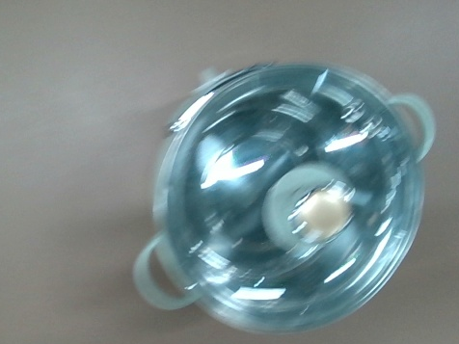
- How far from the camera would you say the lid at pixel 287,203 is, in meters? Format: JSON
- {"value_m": 0.334}
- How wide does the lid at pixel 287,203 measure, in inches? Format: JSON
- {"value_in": 9.6}
